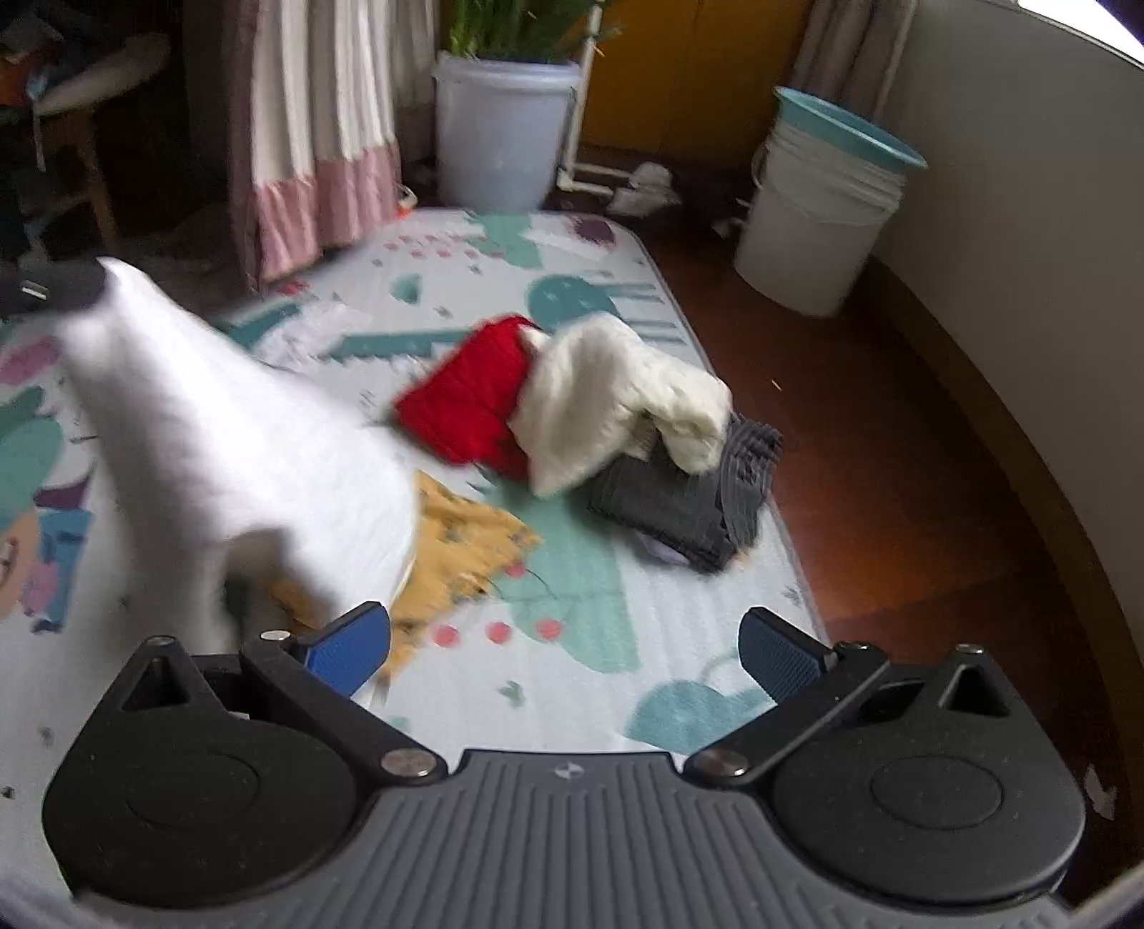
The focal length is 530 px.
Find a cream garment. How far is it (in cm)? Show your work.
Location: (593, 381)
Edge pixels: (513, 414), (721, 382)
Apparent size = √((721 − 513)² + (414 − 382)²) = 210 px
Physical size ≈ 24.8 cm
Depth = focal length × physical size / apparent size = 530 × 24.8 / 210 = 62.6 cm
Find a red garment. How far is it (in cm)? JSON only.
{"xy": [458, 411], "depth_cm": 64.1}
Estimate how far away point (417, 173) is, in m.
1.145
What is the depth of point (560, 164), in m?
1.181
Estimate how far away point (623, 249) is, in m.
1.087
